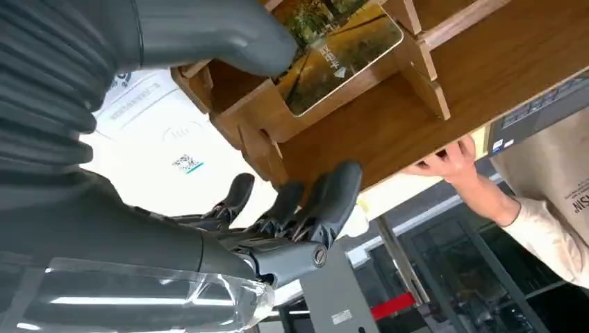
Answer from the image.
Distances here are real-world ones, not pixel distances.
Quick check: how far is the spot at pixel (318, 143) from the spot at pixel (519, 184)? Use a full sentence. The direct distance between the spot at pixel (318, 143) and the spot at pixel (519, 184) works out to 78.7 cm.
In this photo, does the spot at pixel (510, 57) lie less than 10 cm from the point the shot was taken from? no
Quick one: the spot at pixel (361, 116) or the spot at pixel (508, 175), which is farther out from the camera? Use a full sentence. Between the spot at pixel (508, 175) and the spot at pixel (361, 116), the object deeper in the scene is the spot at pixel (508, 175).
